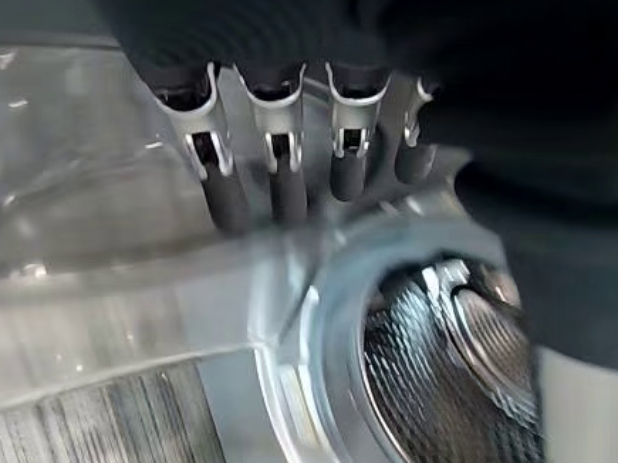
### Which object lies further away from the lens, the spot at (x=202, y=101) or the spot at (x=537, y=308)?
The spot at (x=202, y=101).

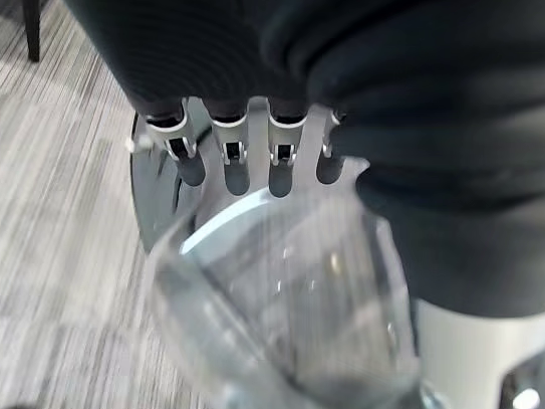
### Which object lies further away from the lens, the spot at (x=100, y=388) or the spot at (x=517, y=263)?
The spot at (x=100, y=388).

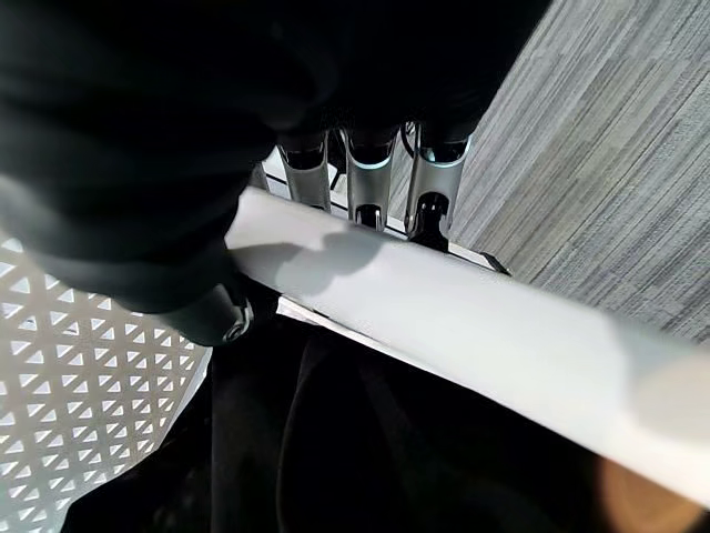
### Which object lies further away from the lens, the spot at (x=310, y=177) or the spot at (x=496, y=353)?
The spot at (x=310, y=177).

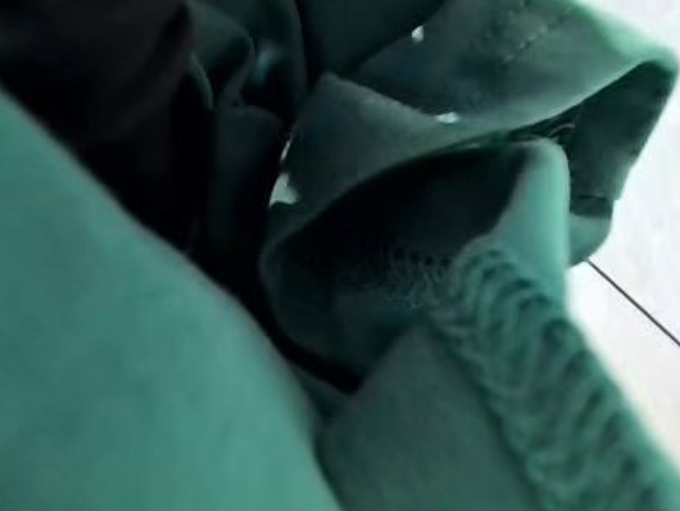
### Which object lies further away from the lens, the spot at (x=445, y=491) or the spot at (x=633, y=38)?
The spot at (x=633, y=38).

